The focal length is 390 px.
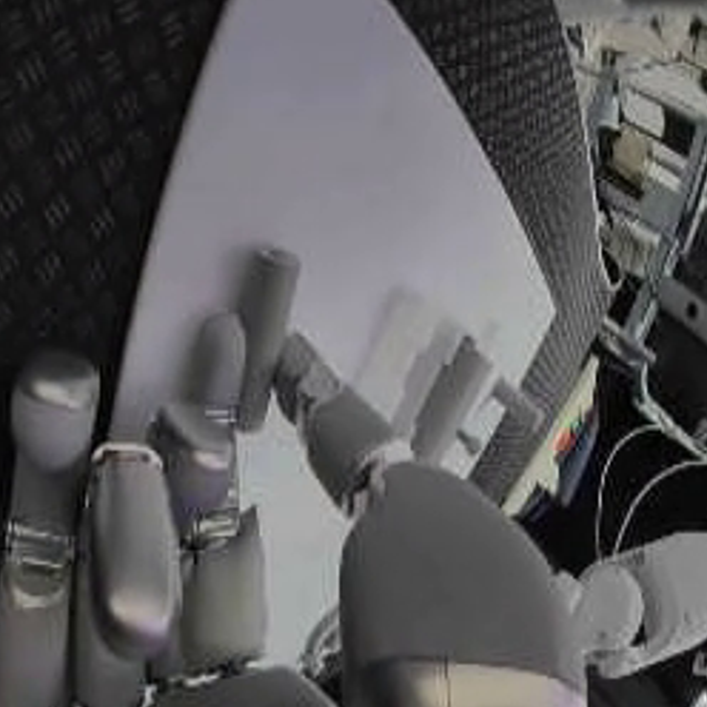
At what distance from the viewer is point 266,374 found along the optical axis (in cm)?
12.0

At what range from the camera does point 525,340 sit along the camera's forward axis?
1.115 feet

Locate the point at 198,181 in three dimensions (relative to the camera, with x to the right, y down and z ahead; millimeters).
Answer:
(-38, -37, 91)

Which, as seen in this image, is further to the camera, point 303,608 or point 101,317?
point 303,608

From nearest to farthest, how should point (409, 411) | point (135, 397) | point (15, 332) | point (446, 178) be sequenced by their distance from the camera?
point (15, 332)
point (135, 397)
point (446, 178)
point (409, 411)

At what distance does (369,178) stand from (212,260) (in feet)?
0.201

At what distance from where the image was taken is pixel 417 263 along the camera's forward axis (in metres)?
0.174

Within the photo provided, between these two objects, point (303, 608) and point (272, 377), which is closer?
point (272, 377)

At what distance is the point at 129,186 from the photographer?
8.3 cm

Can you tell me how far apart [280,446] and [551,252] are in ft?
0.879

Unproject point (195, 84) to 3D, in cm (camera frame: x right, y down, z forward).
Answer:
(-3.7, -5.7, 8.6)

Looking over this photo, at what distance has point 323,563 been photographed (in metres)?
0.241

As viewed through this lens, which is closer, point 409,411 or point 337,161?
point 337,161

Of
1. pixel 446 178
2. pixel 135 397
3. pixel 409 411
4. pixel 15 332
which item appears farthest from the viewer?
pixel 409 411

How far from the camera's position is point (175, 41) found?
0.078m

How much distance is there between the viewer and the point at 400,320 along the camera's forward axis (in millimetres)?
182

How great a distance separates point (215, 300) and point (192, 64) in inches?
2.11

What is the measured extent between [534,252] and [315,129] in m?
0.223

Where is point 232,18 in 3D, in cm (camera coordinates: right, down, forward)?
(-2.5, -6.8, 8.1)

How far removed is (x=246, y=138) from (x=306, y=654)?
0.345m

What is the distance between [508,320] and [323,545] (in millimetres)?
187

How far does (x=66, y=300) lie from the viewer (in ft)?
0.263

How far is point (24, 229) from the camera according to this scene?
0.067 meters
